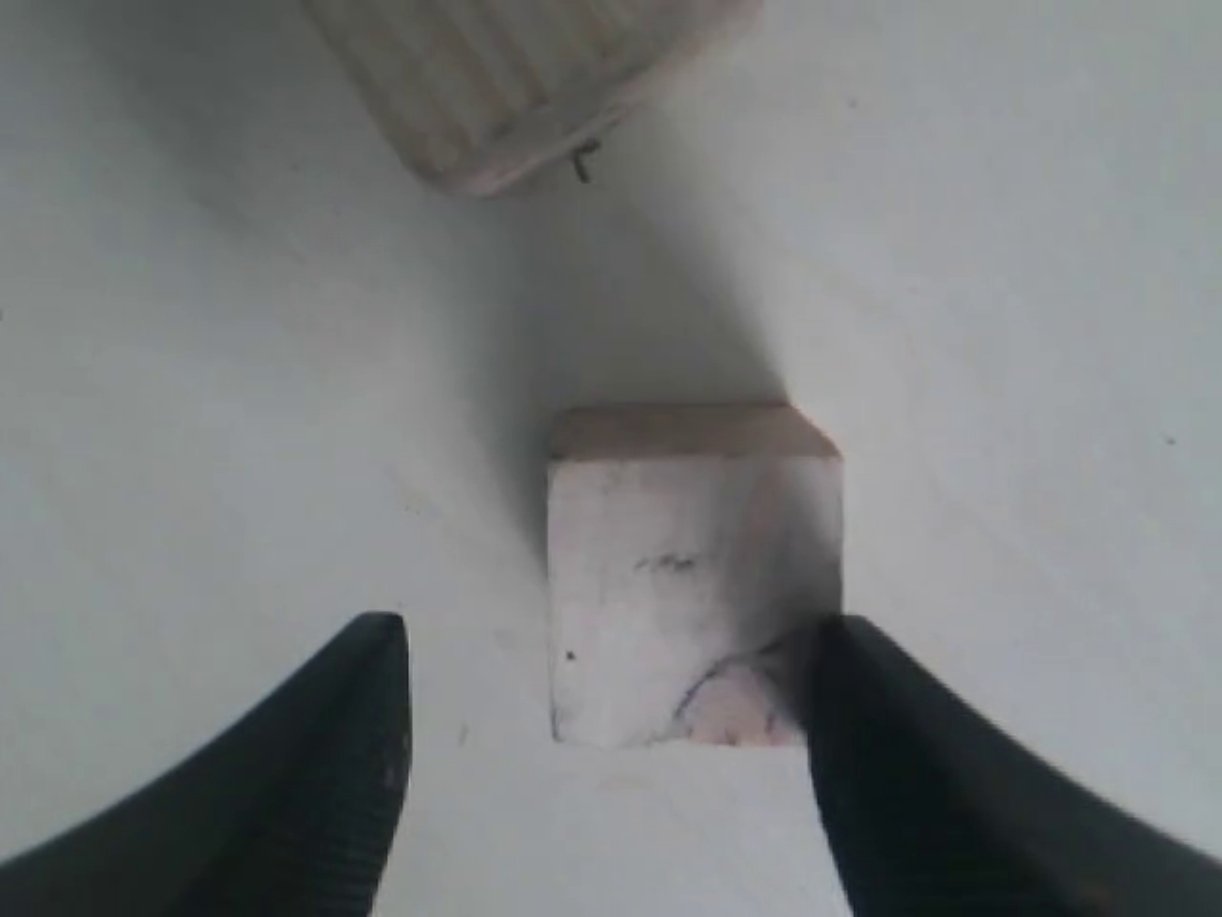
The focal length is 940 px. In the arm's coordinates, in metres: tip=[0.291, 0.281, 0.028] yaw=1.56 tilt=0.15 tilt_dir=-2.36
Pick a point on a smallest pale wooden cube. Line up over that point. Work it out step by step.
Smallest pale wooden cube: pixel (694, 574)
Going straight down, the gripper lands at: (605, 664)
Gap right in the image ≈ 0.011 m
Gap up in the image ≈ 0.013 m
Image right, in the arm's axes = (cos(yaw), sin(yaw)) = (cos(1.56), sin(1.56)) = (0.011, 1.000)
Image up, in the arm's axes = (-sin(yaw), cos(yaw)) = (-1.000, 0.011)
Move = gap right × image right + gap up × image up = 0.011 × (0.011, 1.000) + 0.013 × (-1.000, 0.011) = (-0.013, 0.011) m
Target = tip + move = (0.291, 0.281) + (-0.013, 0.011) = (0.278, 0.292) m
Length of the move = √((-0.013)² + 0.011²) = 0.017 m
Lined up already (within 0.02 m)? 0.017 < 0.02, so yes
